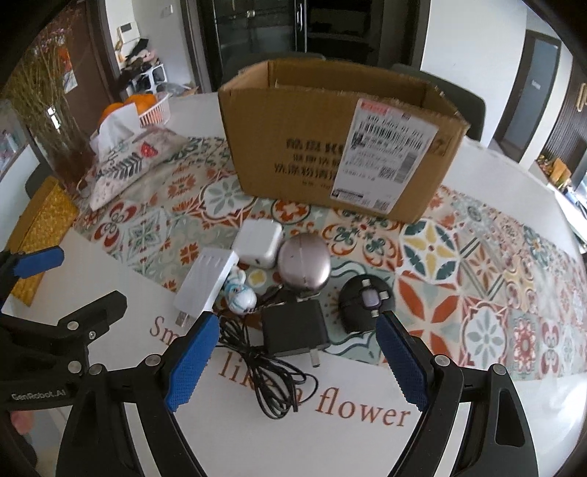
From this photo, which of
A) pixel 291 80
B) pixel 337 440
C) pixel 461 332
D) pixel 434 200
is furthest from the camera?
pixel 434 200

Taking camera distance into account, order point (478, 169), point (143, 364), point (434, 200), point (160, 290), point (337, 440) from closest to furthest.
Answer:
point (143, 364) < point (337, 440) < point (160, 290) < point (434, 200) < point (478, 169)

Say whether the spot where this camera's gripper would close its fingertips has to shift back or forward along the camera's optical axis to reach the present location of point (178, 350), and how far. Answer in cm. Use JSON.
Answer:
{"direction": "back", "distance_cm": 5.4}

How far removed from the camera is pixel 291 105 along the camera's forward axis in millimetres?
165

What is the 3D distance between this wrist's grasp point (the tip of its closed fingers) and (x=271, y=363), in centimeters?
6.9

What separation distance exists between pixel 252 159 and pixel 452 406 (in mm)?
258

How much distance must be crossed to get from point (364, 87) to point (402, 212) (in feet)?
0.59

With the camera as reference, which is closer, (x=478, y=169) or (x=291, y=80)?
(x=291, y=80)

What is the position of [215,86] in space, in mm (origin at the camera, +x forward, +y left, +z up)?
(1369, 655, 1337)

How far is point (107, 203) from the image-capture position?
31.1 centimetres

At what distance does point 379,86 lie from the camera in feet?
0.76

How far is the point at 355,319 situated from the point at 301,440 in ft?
0.40

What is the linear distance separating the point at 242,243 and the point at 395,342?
0.17 meters

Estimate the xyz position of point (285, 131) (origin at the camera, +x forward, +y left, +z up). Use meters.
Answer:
(0.191, 0.010, 0.114)

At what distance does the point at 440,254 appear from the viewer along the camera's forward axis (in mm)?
238

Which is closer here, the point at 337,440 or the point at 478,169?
the point at 337,440

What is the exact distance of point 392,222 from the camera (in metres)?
0.26

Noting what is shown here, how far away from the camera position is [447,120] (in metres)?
0.13

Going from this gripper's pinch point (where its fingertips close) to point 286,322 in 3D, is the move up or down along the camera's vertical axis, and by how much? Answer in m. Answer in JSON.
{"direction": "down", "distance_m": 0.021}

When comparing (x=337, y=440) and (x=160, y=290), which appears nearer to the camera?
(x=337, y=440)

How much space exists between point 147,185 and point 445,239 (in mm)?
474

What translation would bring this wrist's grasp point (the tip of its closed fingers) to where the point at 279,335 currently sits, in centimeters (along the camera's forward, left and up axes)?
(4.5, 1.5, -3.0)

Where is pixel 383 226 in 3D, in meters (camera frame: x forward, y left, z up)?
(0.261, -0.106, 0.032)

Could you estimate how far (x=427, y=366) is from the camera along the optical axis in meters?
0.07

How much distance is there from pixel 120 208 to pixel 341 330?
388 mm

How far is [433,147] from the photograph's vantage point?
0.16 meters

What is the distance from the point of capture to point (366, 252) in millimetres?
243
